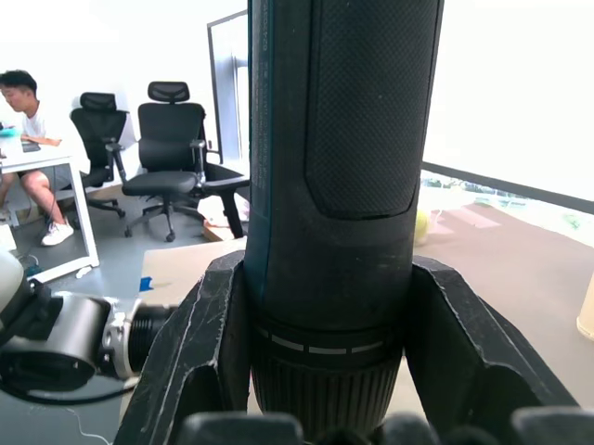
| estimated 3D distance, the screwdriver at (343, 185) to point (391, 96) | 0.017m. |
| dist point (458, 324) to point (462, 289) | 0.010m. |
| range offset point (268, 405) behind point (294, 255) | 0.020m. |
| distance camera to the screwdriver at (343, 185) | 0.065m. |
